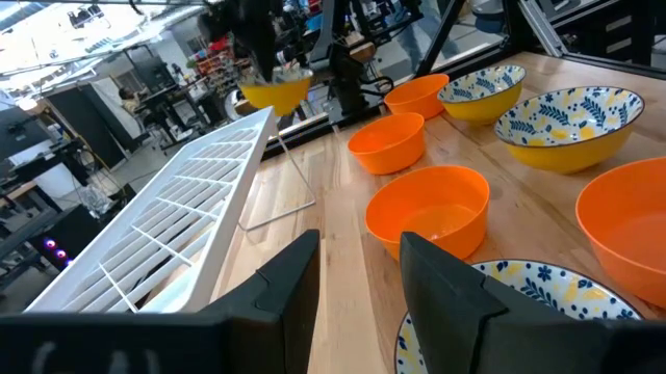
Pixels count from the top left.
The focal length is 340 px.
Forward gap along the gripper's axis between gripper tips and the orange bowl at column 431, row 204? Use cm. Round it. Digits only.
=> 26
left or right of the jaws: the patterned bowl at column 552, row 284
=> right
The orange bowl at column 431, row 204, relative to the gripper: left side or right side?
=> right
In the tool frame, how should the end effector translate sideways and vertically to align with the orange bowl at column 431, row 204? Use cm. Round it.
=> right: 10 and down: 9
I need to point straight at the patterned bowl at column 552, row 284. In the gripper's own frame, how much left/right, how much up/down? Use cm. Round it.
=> right: 12 and down: 7
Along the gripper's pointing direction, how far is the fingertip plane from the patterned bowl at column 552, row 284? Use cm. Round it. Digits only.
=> 8
